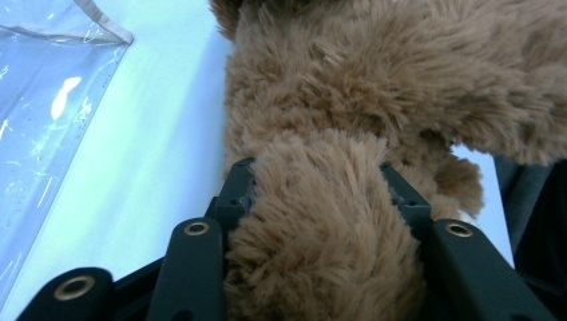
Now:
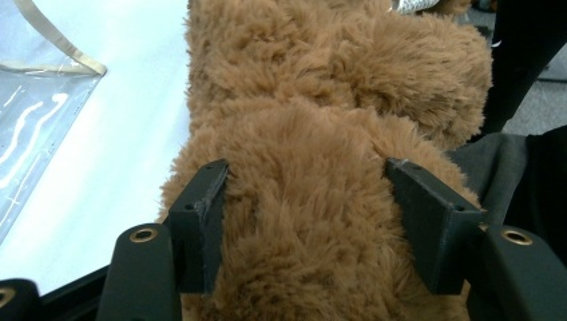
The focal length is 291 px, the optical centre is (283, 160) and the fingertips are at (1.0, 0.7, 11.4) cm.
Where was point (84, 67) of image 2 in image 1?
[111, 34]
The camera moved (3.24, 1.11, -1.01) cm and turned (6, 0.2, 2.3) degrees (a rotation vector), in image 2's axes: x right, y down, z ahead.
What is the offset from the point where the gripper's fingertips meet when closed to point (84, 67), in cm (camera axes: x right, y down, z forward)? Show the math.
Same point in image 1: (111, 34)
Lens distortion: small
With the camera's turn undone = (111, 34) rotated by (-6, -0.2, -2.3) degrees = (112, 75)
Parallax in x = 112 - 84 = 28 px
Pixels from centre = 112 - 283 = -171 px
Depth = (focal length * move right - pixels from centre * move ahead) / parallax = (291 * 3.24 - (-171) * (-1.01)) / 28 = (942.84 - 172.71) / 28 = 770.13 / 28 = 27.5 cm
Right of the camera ≈ -19.0 cm
Down from the camera ≈ -8.9 cm
Offset = (right, down, depth) - fingertips = (-19.0, -8.9, 27.5) - (1.0, 0.7, 11.4) = (-20.0, -9.6, 16.1) cm
Between the fingers? no
